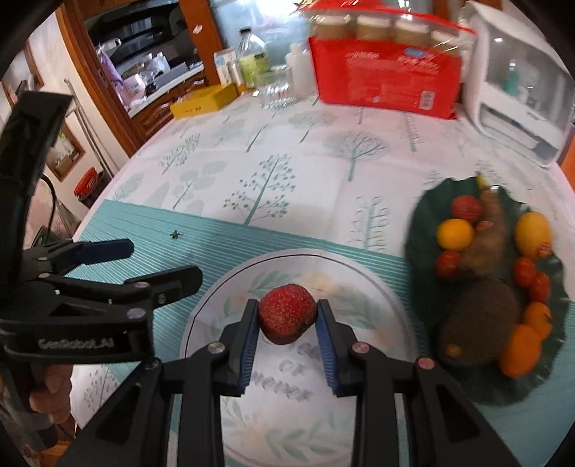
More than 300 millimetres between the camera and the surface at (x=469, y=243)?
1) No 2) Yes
1

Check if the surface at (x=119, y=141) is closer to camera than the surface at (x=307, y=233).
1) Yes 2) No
2

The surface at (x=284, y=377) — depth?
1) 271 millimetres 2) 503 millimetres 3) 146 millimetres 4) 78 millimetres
3

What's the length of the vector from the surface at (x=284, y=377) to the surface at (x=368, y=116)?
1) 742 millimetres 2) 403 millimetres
2

